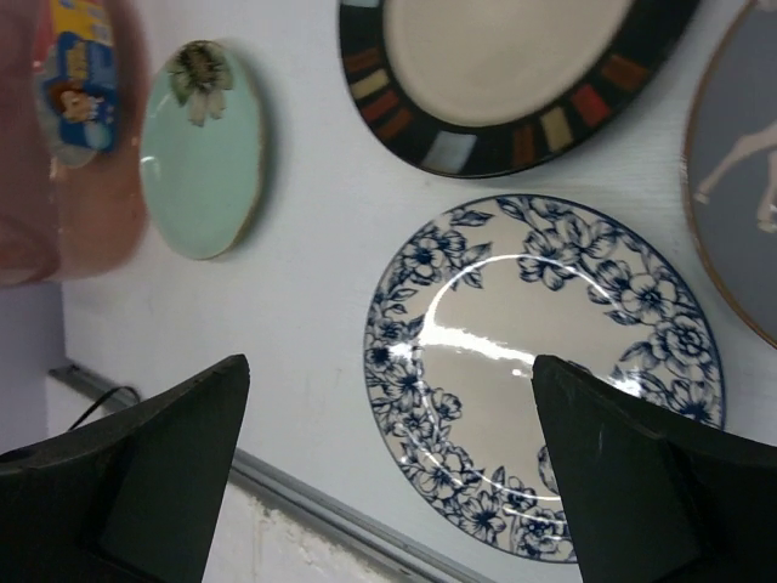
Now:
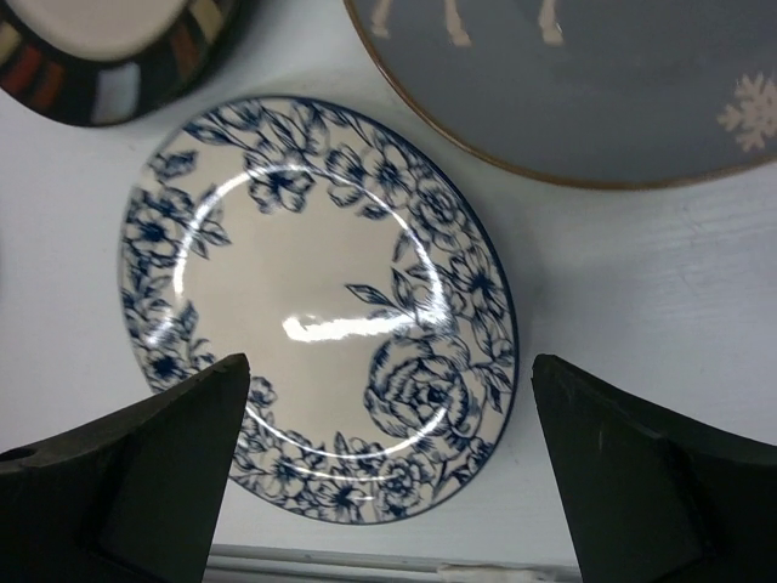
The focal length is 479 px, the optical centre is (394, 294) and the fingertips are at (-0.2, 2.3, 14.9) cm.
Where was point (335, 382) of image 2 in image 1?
[517, 425]
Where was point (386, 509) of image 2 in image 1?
[521, 545]
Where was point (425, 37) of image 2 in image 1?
[735, 214]
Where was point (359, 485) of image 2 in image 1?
[503, 515]
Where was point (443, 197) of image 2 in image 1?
[696, 336]
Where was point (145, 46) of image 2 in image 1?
[485, 125]
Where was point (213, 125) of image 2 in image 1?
[519, 205]
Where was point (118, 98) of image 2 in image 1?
[449, 155]
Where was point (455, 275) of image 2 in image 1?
[672, 394]
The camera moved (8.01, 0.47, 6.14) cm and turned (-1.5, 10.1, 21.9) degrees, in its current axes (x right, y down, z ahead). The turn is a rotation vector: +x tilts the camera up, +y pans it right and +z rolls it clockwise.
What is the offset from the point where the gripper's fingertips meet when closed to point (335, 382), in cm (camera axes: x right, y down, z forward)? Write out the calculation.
Same point in image 1: (517, 425)
Lens distortion: small
With the camera's turn undone = (517, 425) rotated by (1.5, -10.1, -21.9) degrees = (467, 370)
Disparity in x = 467 − 335 = 132 px
Pixels from centre = 467 − 394 = 73 px
Depth = (focal length × move right − pixels from centre × move ahead) ÷ disparity = (479 × 8.01 − 73 × 6.14) ÷ 132 = (3836.79 − 448.22) ÷ 132 = 3388.57 ÷ 132 = 25.7 cm
Right of the camera = (x − centre x) × depth ÷ focal length = (335 − 394) × 25.7 ÷ 479 = -3.2 cm
Down from the camera = (y − centre y) × depth ÷ focal length = (382 − 294) × 25.7 ÷ 479 = 4.7 cm
Offset = (right, down, depth) − fingertips = (-3.2, 4.7, 25.7) − (-0.2, 2.3, 14.9) = (-3.0, 2.4, 10.8) cm
Between the fingers? no
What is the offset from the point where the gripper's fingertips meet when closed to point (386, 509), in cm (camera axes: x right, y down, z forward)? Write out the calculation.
Same point in image 1: (521, 545)
Lens distortion: small
With the camera's turn undone = (521, 545) rotated by (1.5, -10.1, -21.9) degrees = (511, 473)
Disparity in x = 511 − 386 = 125 px
Pixels from centre = 511 − 394 = 117 px
Depth = (focal length × move right − pixels from centre × move ahead) ÷ disparity = (479 × 8.01 − 117 × 6.14) ÷ 125 = (3836.79 − 718.38) ÷ 125 = 3118.41 ÷ 125 = 24.9 cm
Right of the camera = (x − centre x) × depth ÷ focal length = (386 − 394) × 24.9 ÷ 479 = -0.4 cm
Down from the camera = (y − centre y) × depth ÷ focal length = (509 − 294) × 24.9 ÷ 479 = 11.2 cm
Offset = (right, down, depth) − fingertips = (-0.4, 11.2, 24.9) − (-0.2, 2.3, 14.9) = (-0.2, 8.9, 10.0) cm
Between the fingers? no
